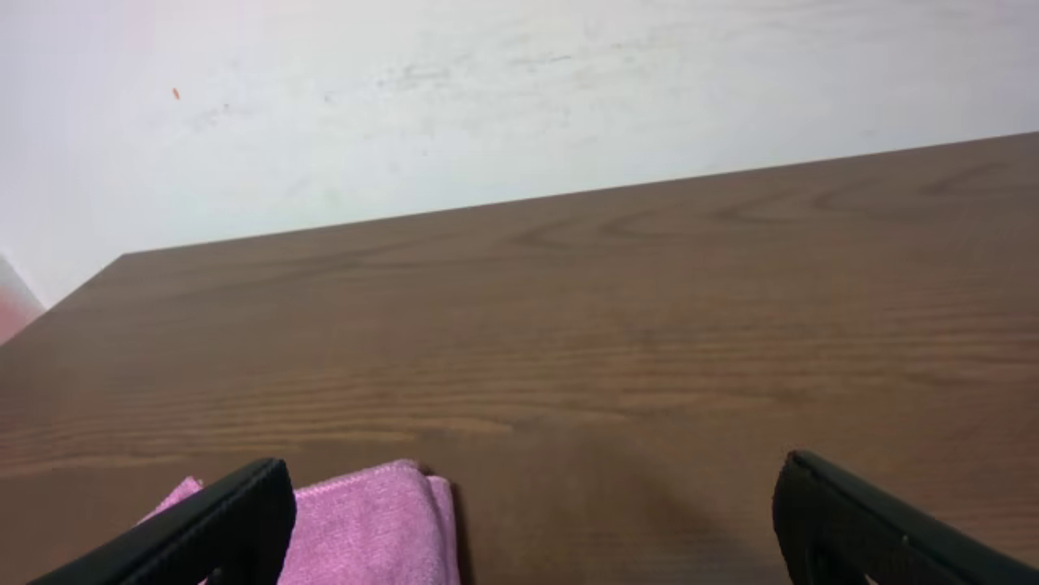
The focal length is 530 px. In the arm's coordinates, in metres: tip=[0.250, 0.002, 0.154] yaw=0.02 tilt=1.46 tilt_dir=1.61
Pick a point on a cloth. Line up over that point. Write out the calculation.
Cloth: at (374, 533)
Going straight down, the gripper lands: below the image
Offset right in the image ≈ -0.087 m
Offset up in the image ≈ 0.085 m
Image right, in the arm's axes = (cos(yaw), sin(yaw)) = (cos(0.02), sin(0.02)) = (1.000, 0.020)
Image up, in the arm's axes = (-sin(yaw), cos(yaw)) = (-0.020, 1.000)
Move = offset right * image right + offset up * image up = -0.087 * (1.000, 0.020) + 0.085 * (-0.020, 1.000) = (-0.089, 0.083) m
Goal = tip + move = (0.250, 0.002) + (-0.089, 0.083) = (0.161, 0.085) m
Distance to move = sqrt((-0.089)^2 + 0.083^2) = 0.122 m
Already lined up (within 0.02 m)? 0.122 >= 0.02, so no
